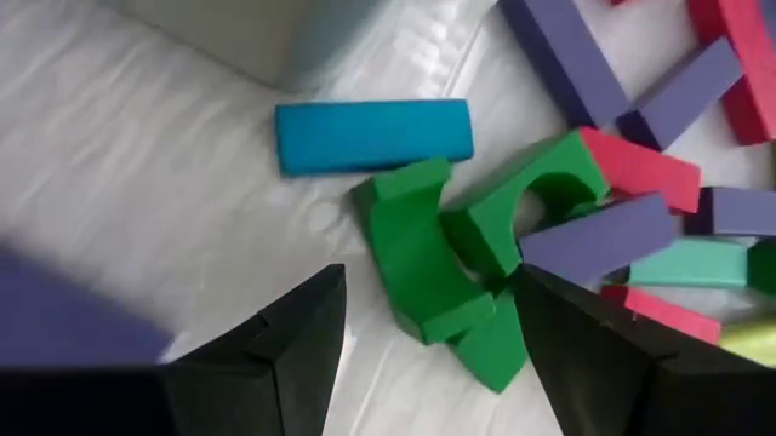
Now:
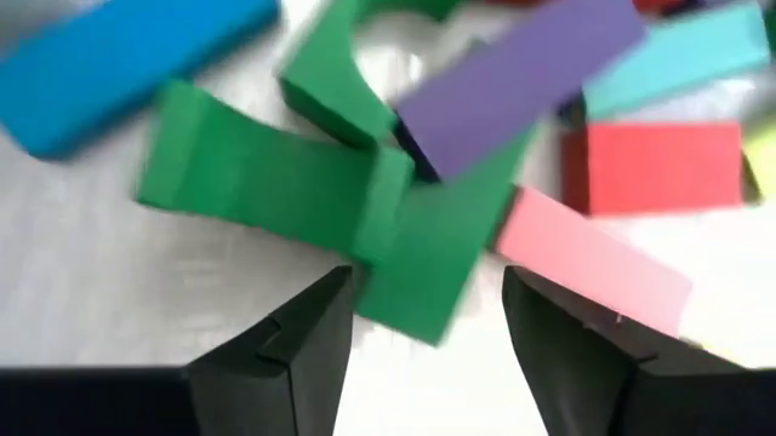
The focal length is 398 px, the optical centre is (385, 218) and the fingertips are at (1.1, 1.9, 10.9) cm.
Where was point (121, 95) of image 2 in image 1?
[358, 160]
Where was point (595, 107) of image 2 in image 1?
[635, 278]
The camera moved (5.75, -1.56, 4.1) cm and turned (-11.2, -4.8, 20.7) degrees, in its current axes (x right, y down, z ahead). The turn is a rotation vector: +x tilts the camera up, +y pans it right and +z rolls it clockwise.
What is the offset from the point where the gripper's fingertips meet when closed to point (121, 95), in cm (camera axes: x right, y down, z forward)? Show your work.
Match in image 1: (358, 160)
Lens distortion: small
Corrected for the turn = (358, 160) rotated by (11.2, 4.8, -20.7) degrees = (356, 87)
Disparity in x = 356 - 121 = 235 px
Pixels from centre = 356 - 385 = -29 px
Depth = (focal length × move right - pixels from centre × move ahead) / disparity = (398 × 5.75 - (-29) × 4.1) / 235 = (2288.5 - (-118.9)) / 235 = 2407.4 / 235 = 10.2 cm
Right of the camera = (x - centre x) × depth / focal length = (121 - 385) × 10.2 / 398 = -6.8 cm
Down from the camera = (y - centre y) × depth / focal length = (95 - 218) × 10.2 / 398 = -3.2 cm
Offset = (right, down, depth) - fingertips = (-6.8, -3.2, 10.2) - (1.1, 1.9, 10.9) = (-7.9, -5.1, -0.7) cm
Would the fingertips close on that exact spot? no
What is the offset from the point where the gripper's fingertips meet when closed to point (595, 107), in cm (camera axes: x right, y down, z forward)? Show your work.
Match in image 1: (635, 278)
Lens distortion: small
Corrected for the turn = (635, 278) rotated by (11.2, 4.8, -20.7) degrees = (678, 98)
Disparity in x = 678 - 595 = 83 px
Pixels from centre = 678 - 385 = 293 px
Depth = (focal length × move right - pixels from centre × move ahead) / disparity = (398 × 5.75 - 293 × 4.1) / 83 = (2288.5 - 1201.3) / 83 = 1087.2 / 83 = 13.1 cm
Right of the camera = (x - centre x) × depth / focal length = (595 - 385) × 13.1 / 398 = 6.9 cm
Down from the camera = (y - centre y) × depth / focal length = (107 - 218) × 13.1 / 398 = -3.7 cm
Offset = (right, down, depth) - fingertips = (6.9, -3.7, 13.1) - (1.1, 1.9, 10.9) = (5.8, -5.6, 2.2) cm
Would the fingertips close on that exact spot? no
